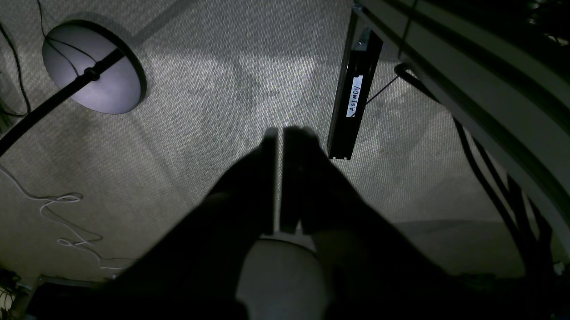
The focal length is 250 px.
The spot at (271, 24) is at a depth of 50.7 centimetres.
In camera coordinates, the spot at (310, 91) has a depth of 59.7 centimetres.
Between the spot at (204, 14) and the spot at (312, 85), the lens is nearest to the spot at (204, 14).
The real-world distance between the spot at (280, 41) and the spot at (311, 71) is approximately 9.5 centimetres.
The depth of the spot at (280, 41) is 52.7 centimetres.
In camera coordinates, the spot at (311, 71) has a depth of 56.6 centimetres.
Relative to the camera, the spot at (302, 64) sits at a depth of 55.6 centimetres.
